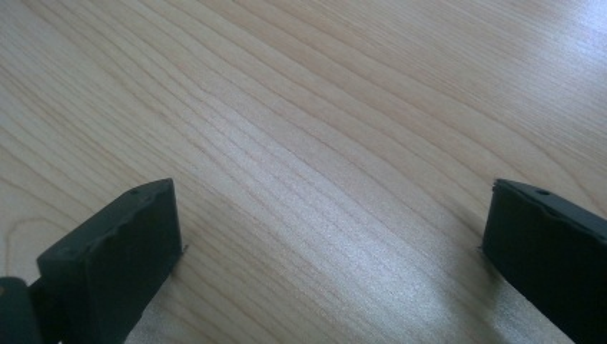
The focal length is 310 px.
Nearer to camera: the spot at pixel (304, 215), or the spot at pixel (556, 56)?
spot at pixel (304, 215)
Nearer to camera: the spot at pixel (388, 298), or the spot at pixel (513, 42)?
spot at pixel (388, 298)
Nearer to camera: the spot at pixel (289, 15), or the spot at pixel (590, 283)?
spot at pixel (590, 283)
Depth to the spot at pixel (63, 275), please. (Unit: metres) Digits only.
0.051
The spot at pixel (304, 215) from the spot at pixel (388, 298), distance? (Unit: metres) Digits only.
0.035
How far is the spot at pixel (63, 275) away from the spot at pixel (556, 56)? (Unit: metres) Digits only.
0.181
